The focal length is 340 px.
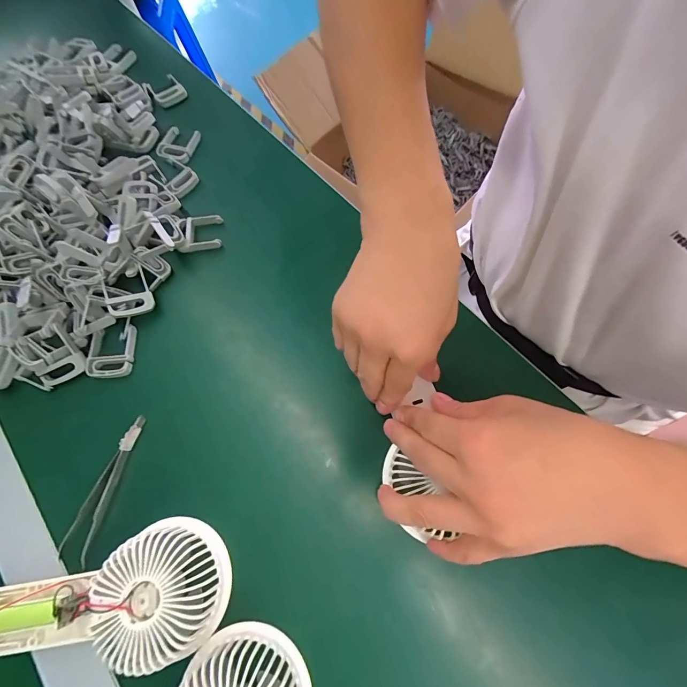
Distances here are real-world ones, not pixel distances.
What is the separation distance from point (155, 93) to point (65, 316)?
1.089 ft

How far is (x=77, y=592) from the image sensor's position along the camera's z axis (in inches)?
9.56

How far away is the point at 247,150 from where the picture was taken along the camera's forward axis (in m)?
0.428

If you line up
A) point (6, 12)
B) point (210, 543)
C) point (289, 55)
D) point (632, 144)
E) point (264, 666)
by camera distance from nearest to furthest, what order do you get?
point (632, 144)
point (264, 666)
point (210, 543)
point (6, 12)
point (289, 55)

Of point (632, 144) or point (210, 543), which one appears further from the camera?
point (210, 543)

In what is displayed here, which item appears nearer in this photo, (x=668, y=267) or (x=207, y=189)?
(x=668, y=267)

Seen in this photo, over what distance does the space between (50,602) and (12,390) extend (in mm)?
185

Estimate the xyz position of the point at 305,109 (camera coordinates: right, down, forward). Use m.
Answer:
(-0.113, -0.688, 1.014)

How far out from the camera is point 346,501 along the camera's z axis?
44.6cm

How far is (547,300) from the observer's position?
0.280 m

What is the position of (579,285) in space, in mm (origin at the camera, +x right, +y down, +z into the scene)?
(169, -42, 247)

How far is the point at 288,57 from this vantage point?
949 mm

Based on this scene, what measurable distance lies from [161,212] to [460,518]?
0.388 metres

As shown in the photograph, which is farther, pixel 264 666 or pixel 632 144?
pixel 264 666

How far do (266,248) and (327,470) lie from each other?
0.300m

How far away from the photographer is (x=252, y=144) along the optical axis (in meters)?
0.423

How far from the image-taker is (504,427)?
7.25 inches

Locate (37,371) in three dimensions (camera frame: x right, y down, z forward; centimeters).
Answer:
(-27.1, 2.4, 30.4)

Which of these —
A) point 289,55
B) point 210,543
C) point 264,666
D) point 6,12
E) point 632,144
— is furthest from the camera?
point 289,55

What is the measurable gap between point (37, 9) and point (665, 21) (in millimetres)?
853

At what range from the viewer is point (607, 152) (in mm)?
189

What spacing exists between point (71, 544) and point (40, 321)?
201 mm

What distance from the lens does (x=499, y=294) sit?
31.9cm
